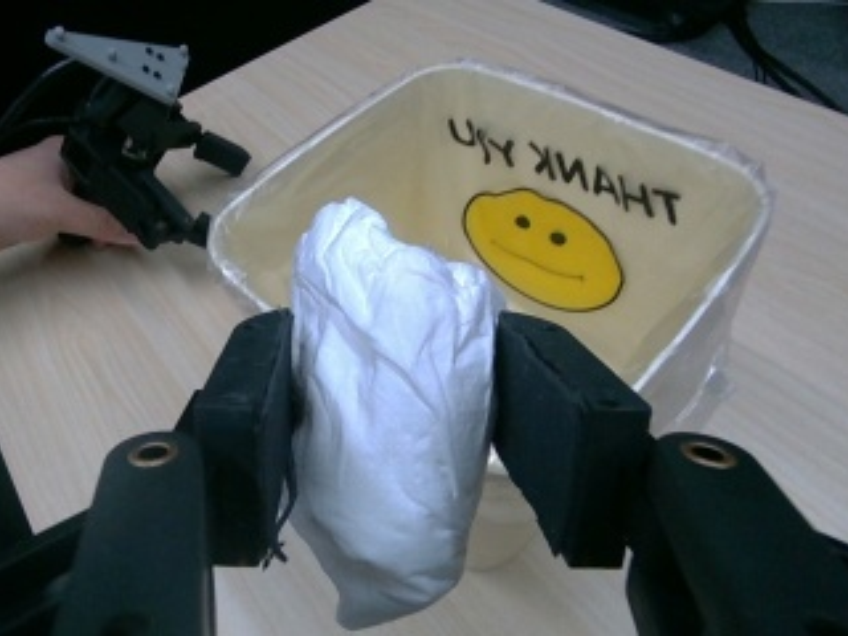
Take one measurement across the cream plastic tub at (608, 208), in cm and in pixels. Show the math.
Physical size ≈ 17.0 cm
Opposite edges: (281, 156), (736, 300)
Size in pixels = √((736 - 281)² + (300 - 156)²) = 477 px
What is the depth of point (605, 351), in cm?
30.7
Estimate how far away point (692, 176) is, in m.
0.218
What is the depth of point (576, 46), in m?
0.516
